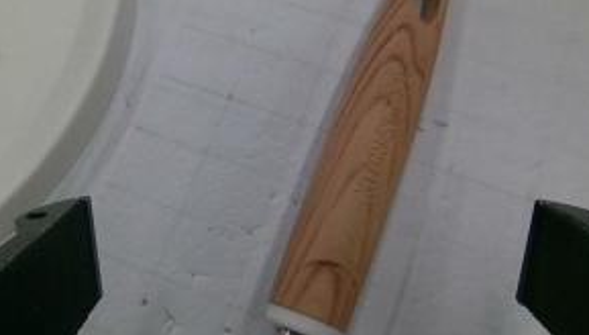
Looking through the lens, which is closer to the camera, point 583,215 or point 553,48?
point 583,215

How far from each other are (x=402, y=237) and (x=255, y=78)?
0.07 metres

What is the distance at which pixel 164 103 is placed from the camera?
139mm

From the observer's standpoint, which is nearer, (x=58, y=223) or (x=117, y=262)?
(x=58, y=223)

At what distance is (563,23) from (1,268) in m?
0.17

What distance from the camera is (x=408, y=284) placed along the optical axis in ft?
0.41

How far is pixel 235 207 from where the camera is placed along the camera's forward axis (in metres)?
0.13

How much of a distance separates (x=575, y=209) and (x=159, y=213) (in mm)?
102

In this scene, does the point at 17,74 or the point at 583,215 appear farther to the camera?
the point at 17,74

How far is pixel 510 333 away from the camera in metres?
0.12

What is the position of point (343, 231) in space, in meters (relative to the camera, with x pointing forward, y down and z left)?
(0.107, 0.016, -0.012)

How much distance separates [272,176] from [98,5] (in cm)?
7.7

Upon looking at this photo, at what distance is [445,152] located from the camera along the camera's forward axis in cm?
13.7

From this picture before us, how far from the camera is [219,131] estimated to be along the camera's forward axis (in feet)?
0.45

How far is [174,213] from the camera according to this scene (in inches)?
5.05

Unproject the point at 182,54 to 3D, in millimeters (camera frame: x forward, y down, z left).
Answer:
(145, -37, 37)

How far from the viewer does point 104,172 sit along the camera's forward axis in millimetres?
132
